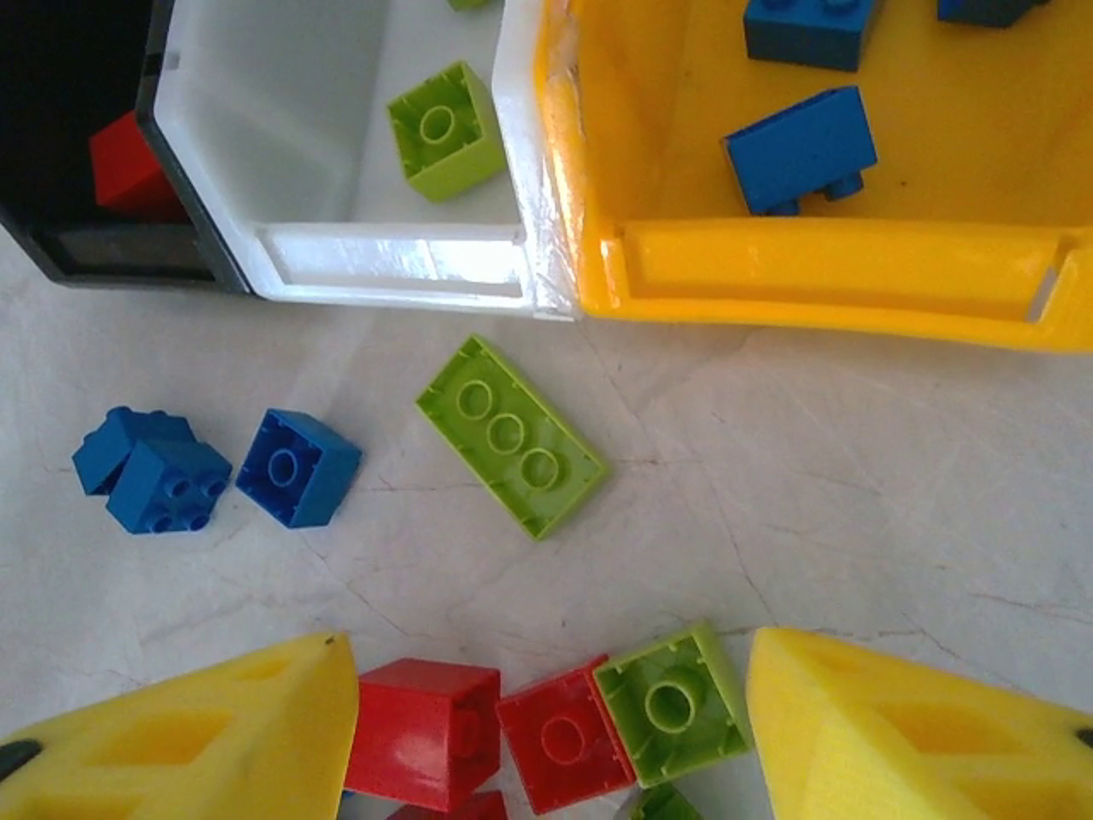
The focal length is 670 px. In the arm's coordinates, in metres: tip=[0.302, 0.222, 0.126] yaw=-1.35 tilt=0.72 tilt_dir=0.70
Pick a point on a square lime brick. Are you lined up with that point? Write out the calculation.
Square lime brick: at (446, 127)
Where the gripper would land, going straight down: (694, 589)
Gap right in the image ~ -0.070 m
Gap up in the image ~ 0.152 m
Image right, in the arm's axes = (cos(yaw), sin(yaw)) = (cos(-1.35), sin(-1.35)) = (0.219, -0.976)
Image up, in the arm's axes = (-sin(yaw), cos(yaw)) = (0.976, 0.219)
Move = gap right * image right + gap up * image up = -0.070 * (0.219, -0.976) + 0.152 * (0.976, 0.219) = (0.133, 0.102) m
Target = tip + move = (0.302, 0.222) + (0.133, 0.102) = (0.435, 0.324) m
Length of the move = sqrt(0.133**2 + 0.102**2) = 0.168 m
Lined up (within 0.02 m)? 0.168 >= 0.02, so no
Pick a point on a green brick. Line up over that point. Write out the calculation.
Green brick: at (525, 453)
Where the gripper would land, going straight down: (694, 589)
Gap right in the image ~ -0.047 m
Gap up in the image ~ 0.041 m
Image right, in the arm's axes = (cos(yaw), sin(yaw)) = (cos(-1.35), sin(-1.35)) = (0.219, -0.976)
Image up, in the arm's axes = (-sin(yaw), cos(yaw)) = (0.976, 0.219)
Move = gap right * image right + gap up * image up = -0.047 * (0.219, -0.976) + 0.041 * (0.976, 0.219) = (0.030, 0.055) m
Target = tip + move = (0.302, 0.222) + (0.030, 0.055) = (0.332, 0.277) m
Length of the move = sqrt(0.030**2 + 0.055**2) = 0.063 m
Lined up already (within 0.02 m)? 0.063 >= 0.02, so no
